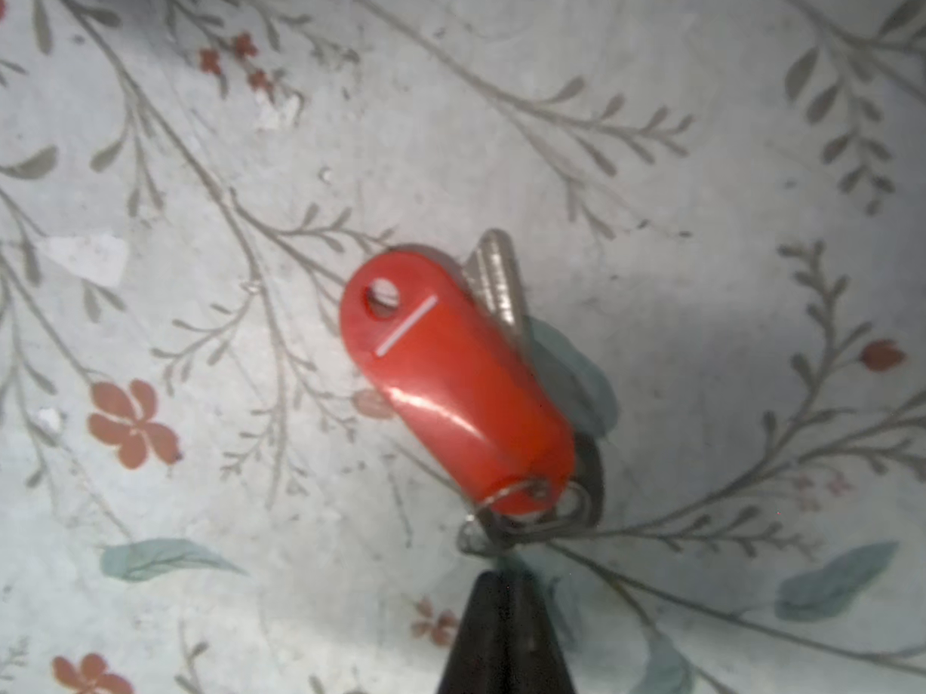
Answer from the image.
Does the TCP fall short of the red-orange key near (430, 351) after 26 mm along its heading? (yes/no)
No.
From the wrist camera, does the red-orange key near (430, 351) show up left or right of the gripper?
Left.
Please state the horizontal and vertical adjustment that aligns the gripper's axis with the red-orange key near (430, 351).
12 mm left; 43 mm up.
